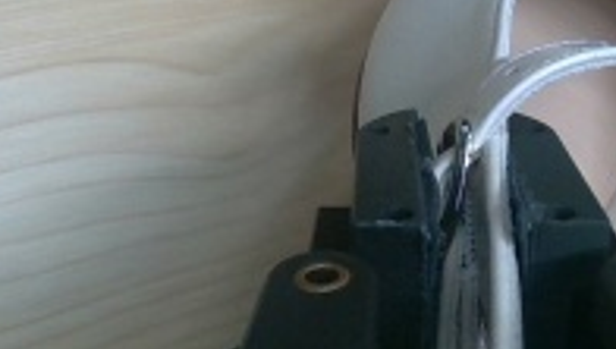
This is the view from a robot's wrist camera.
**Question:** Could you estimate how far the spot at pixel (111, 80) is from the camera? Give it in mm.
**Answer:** 183 mm

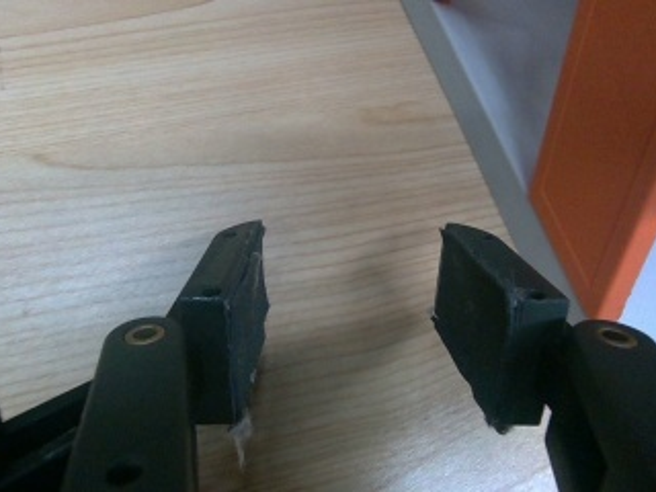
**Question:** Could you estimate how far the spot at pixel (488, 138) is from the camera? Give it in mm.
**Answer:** 131 mm

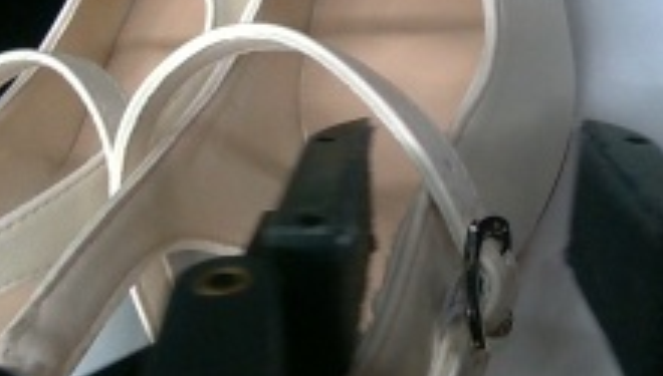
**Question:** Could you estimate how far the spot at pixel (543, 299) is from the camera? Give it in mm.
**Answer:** 138 mm

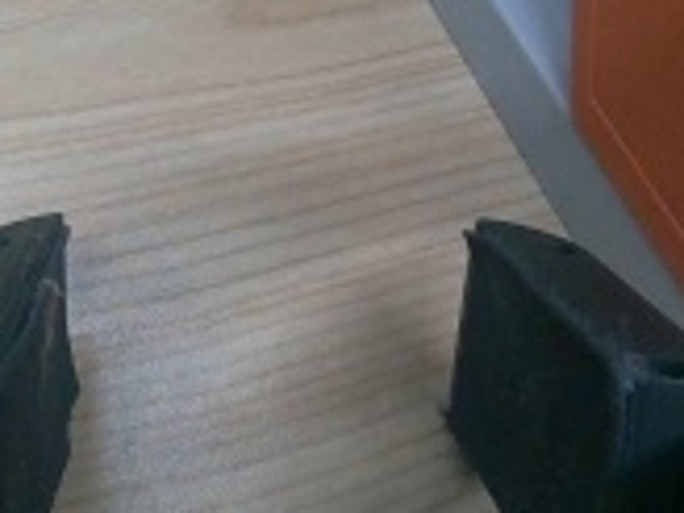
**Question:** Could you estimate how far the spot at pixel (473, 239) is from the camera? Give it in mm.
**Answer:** 94 mm

